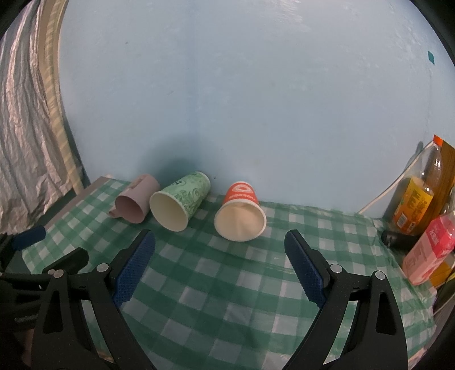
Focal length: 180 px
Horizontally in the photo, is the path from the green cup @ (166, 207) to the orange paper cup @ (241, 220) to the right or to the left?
right
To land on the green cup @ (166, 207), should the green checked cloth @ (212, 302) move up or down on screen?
up
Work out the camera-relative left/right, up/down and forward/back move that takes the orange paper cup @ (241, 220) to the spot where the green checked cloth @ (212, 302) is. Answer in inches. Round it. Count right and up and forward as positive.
[-2, -4, -5]
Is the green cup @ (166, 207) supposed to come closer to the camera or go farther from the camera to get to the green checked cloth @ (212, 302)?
closer
